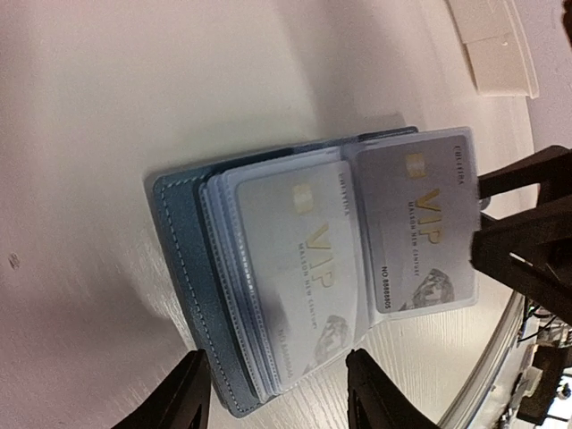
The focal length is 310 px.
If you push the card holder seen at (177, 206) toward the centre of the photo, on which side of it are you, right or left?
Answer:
Left
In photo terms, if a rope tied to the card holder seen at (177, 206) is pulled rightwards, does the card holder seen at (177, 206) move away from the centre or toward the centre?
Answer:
Toward the centre
